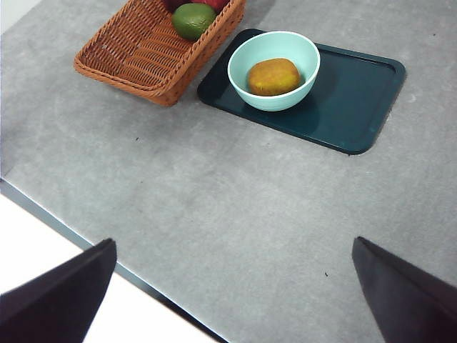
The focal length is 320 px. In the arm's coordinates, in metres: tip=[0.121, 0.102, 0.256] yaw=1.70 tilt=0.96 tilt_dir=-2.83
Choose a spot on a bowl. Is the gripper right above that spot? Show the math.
Bowl: pixel (290, 46)
Where the gripper would land: (294, 327)
Offset right in the image ≈ 0.032 m
Offset up in the image ≈ 0.351 m
Image right, in the arm's axes = (cos(yaw), sin(yaw)) = (cos(1.70), sin(1.70)) = (-0.129, 0.992)
Image up, in the arm's axes = (-sin(yaw), cos(yaw)) = (-0.992, -0.129)
Move = offset right · image right + offset up · image up = 0.032 · (-0.129, 0.992) + 0.351 · (-0.992, -0.129) = (-0.352, -0.014) m
Target = tip + move = (0.121, 0.102) + (-0.352, -0.014) = (-0.231, 0.088) m
Length of the move = √((-0.352)² + (-0.014)²) = 0.352 m
Lined up (within 0.02 m)? 0.352 ≥ 0.02, so no
